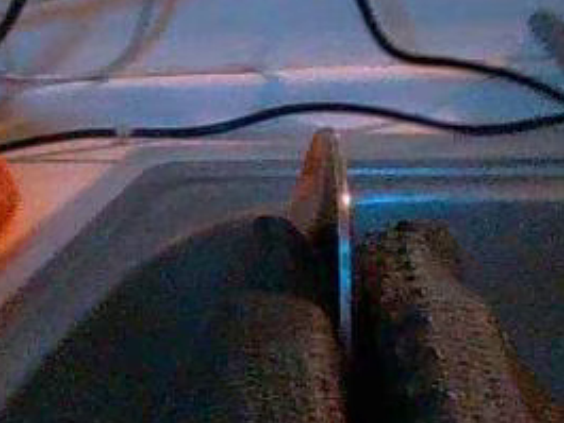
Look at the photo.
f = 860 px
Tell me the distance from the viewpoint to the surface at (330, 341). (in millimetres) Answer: 73 millimetres
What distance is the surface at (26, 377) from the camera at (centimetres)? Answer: 30.1 centimetres
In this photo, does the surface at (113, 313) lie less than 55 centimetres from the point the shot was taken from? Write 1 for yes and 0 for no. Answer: 1
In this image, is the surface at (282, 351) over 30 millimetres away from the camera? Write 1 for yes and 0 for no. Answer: 1
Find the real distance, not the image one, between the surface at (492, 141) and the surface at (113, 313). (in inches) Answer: 8.6 inches
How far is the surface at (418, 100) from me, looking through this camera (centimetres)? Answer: 46.8 centimetres
